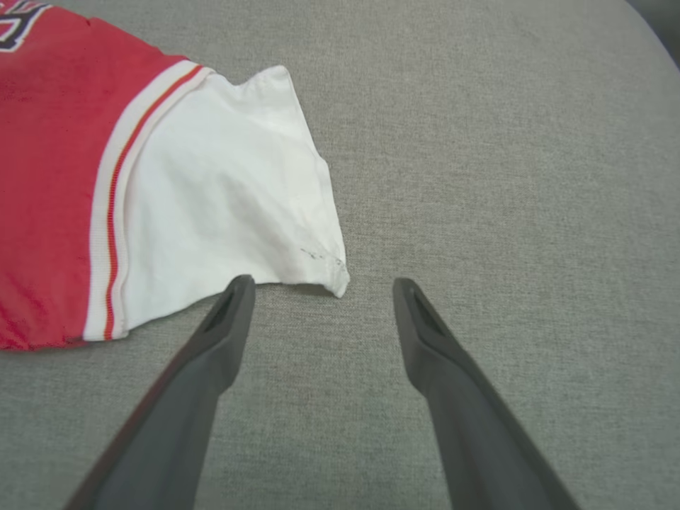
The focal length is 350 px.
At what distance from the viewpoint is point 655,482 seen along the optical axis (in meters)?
0.156

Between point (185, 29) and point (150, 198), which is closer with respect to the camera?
point (150, 198)

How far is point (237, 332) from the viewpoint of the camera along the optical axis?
86mm

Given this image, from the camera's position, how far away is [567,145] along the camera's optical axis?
21.9cm

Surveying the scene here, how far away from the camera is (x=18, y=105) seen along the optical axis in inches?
5.91

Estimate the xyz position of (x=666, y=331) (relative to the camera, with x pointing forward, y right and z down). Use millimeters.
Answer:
(179, 161, 38)

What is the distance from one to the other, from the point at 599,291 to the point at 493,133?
0.103 metres

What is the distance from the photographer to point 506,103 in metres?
0.226

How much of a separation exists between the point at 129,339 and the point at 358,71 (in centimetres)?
20.1

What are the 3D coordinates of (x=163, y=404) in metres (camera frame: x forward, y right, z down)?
(0.062, -0.033, 0.028)

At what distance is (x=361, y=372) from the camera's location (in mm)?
153

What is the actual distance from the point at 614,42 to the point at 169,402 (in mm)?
390

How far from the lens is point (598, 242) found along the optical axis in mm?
192

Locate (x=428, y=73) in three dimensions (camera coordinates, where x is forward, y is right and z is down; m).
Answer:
(0.228, 0.057, -0.118)

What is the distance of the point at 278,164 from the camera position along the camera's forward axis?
0.557 feet

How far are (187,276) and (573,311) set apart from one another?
0.184 m

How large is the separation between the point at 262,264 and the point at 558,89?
9.11 inches

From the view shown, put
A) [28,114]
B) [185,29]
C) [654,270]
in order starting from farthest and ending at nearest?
[185,29] > [654,270] > [28,114]

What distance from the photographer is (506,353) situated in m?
0.164

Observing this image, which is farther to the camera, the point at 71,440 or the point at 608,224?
the point at 608,224

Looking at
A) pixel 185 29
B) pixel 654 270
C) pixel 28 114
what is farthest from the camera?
pixel 185 29

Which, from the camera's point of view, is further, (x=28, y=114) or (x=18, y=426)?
(x=28, y=114)

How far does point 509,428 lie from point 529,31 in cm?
30.8
